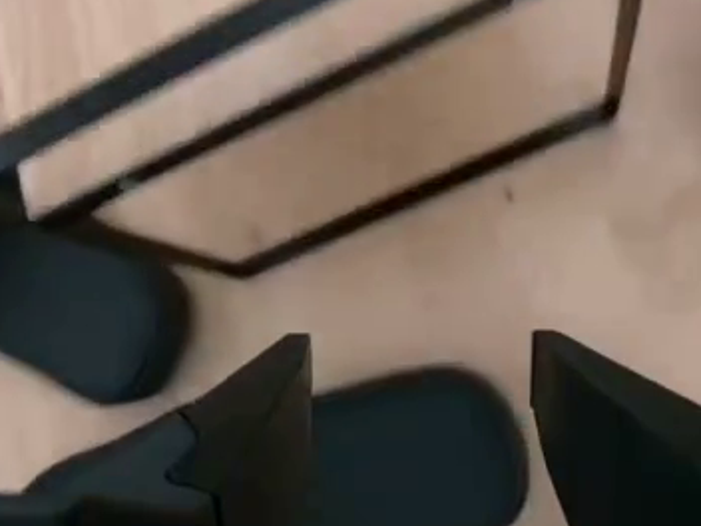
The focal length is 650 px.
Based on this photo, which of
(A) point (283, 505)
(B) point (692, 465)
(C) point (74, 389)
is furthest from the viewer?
(C) point (74, 389)

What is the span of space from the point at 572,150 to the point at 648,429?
24.8 centimetres

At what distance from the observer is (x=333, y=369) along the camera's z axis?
326mm

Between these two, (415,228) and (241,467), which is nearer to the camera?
(241,467)

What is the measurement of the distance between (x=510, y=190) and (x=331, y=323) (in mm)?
111

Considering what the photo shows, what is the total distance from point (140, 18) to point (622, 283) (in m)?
0.219

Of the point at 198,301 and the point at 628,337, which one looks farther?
the point at 198,301

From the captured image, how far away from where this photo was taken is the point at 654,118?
28.3 centimetres

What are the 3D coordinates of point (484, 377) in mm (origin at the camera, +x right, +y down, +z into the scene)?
(63, 53, 300)

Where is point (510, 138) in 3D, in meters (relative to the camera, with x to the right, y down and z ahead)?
(0.076, -0.059, 0.301)

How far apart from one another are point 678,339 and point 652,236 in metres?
0.045

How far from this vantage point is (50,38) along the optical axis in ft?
0.707

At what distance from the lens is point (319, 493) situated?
311mm

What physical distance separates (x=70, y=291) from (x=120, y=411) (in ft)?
0.236

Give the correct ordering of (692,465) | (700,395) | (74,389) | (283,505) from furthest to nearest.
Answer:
(74,389) → (700,395) → (283,505) → (692,465)

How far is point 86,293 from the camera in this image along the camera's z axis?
34.7cm

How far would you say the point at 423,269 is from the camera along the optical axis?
1.032 feet

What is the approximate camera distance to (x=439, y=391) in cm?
30.0

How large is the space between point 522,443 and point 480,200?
11.4 centimetres

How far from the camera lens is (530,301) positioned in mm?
295

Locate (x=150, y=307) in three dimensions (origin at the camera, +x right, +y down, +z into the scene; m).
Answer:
(-0.104, 0.023, 0.334)

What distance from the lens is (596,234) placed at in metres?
0.286

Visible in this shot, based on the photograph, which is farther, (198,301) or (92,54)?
(198,301)
